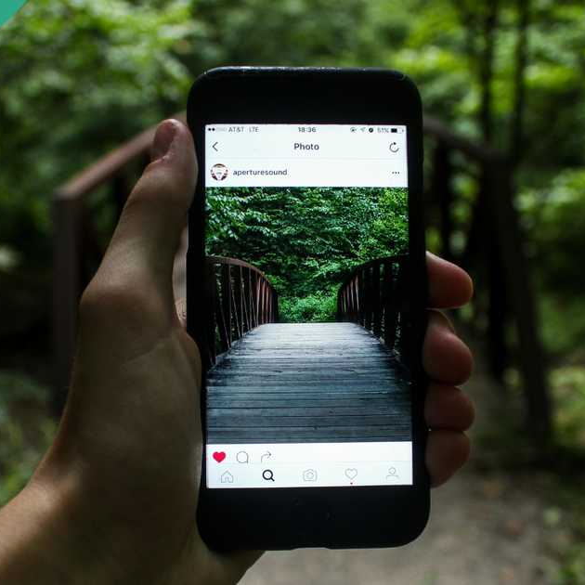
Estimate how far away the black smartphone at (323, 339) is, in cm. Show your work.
Opposite edges: (305, 67), (311, 549)
Actual size across the view ≈ 13.7 cm
Apparent size = √((311 − 305)² + (549 − 67)²) = 482 px
Focal length ≈ 860 px
Distance from the camera = focal length × actual size / apparent size = 860 × 13.7 / 482 = 24.4 cm
